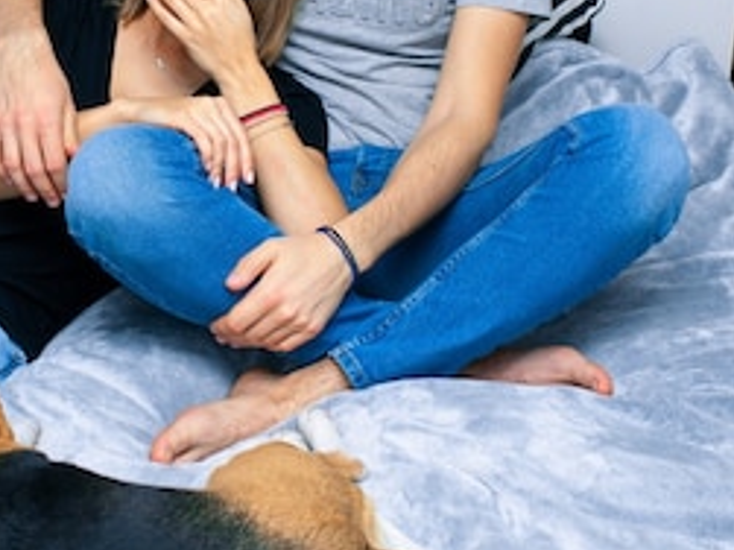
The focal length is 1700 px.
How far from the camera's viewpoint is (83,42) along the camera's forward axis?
2.12 m

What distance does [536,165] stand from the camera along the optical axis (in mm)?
1980

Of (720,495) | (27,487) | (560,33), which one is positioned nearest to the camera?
(27,487)

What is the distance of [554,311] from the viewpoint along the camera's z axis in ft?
6.28

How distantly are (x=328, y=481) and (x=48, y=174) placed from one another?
59 centimetres

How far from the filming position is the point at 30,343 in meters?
1.98

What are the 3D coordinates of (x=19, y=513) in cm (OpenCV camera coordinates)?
(-28, 19, 139)

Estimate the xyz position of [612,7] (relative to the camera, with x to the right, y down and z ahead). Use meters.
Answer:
(0.40, -0.44, 2.80)

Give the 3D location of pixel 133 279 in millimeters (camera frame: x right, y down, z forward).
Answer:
(-258, 5, 1875)

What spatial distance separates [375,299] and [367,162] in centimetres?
21

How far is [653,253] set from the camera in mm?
2192

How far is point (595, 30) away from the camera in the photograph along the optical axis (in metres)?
2.81

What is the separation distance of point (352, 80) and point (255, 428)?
1.99ft

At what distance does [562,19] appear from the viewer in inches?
103

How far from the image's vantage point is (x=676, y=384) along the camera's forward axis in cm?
191

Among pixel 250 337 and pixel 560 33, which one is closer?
pixel 250 337

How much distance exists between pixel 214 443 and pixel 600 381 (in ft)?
1.41

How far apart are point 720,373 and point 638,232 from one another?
178 mm

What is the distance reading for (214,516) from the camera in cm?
141

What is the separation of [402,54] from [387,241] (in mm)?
409

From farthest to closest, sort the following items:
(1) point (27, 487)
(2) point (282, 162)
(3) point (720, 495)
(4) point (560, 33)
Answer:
(4) point (560, 33) > (2) point (282, 162) > (3) point (720, 495) > (1) point (27, 487)

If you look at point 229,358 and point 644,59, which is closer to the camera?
point 229,358

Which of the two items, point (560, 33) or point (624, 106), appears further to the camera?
point (560, 33)
